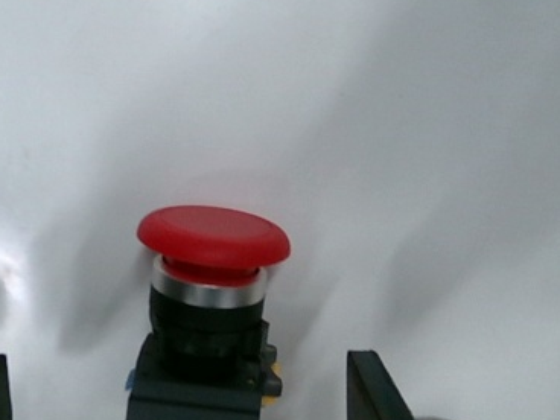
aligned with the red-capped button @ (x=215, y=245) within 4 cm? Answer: yes
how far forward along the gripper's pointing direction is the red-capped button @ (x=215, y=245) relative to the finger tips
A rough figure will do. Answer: 4 cm
